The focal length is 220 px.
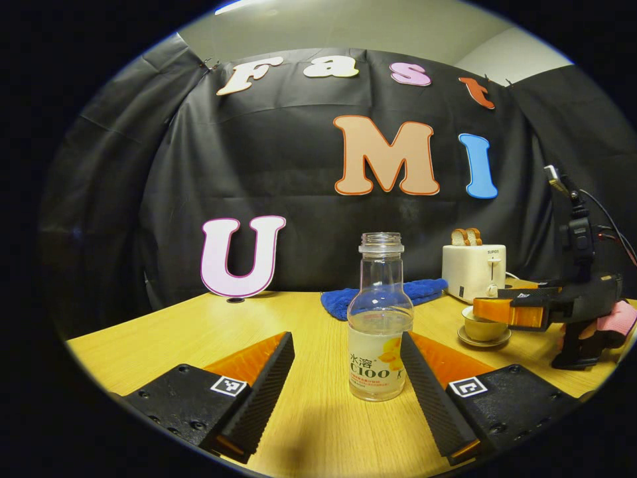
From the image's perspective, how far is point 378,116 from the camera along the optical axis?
0.624 m

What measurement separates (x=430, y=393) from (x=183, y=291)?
2.854 feet

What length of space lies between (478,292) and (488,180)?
1.721ft

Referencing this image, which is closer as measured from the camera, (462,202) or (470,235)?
(470,235)

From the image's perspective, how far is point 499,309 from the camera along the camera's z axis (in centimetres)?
16.4

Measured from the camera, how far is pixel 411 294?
48.7cm

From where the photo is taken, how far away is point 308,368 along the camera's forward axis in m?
0.229

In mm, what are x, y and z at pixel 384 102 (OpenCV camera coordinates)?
(225, -592, 619)

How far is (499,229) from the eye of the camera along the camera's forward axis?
576 mm

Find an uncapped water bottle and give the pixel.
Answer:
(381, 318)

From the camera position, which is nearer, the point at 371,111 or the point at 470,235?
the point at 470,235

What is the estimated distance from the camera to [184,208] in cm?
68.6

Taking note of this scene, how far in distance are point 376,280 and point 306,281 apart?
0.536 meters

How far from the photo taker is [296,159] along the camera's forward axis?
0.653 m

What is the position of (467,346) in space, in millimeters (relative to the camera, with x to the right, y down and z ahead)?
(213, 183, 217)

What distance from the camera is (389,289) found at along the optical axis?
156 mm

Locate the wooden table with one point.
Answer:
(178, 339)

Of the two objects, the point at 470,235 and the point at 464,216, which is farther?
the point at 464,216

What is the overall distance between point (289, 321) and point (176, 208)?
2.159 ft
